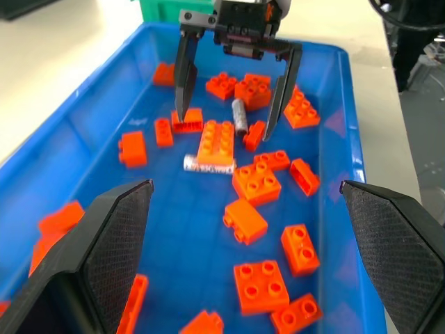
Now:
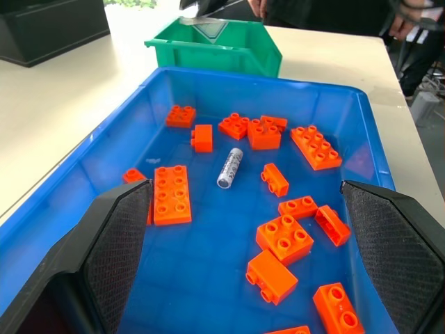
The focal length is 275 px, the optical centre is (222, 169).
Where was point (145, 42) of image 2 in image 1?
out of view
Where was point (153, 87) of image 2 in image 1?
[137, 43]
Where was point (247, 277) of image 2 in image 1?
[224, 221]
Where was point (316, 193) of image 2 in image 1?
[291, 148]
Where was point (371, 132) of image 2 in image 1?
[346, 90]
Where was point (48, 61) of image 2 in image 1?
[29, 14]
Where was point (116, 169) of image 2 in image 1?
[103, 124]
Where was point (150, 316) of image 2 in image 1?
hidden
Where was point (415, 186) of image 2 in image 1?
[387, 143]
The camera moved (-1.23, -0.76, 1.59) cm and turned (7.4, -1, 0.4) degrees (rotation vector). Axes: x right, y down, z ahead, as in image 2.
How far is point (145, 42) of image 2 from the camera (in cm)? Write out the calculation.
In image 1: out of view, so can't triangulate
Depth by eye: about 33.8 cm
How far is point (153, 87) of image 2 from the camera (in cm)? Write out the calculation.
In image 1: (137, 43)
Lens distortion: small
Without the rotation = (137, 43) rotated by (-7.4, 1, -0.4) degrees = (145, 85)
Shift in x = 145 - 153 = -8 px, too small to triangulate
Depth by eye: about 29.4 cm
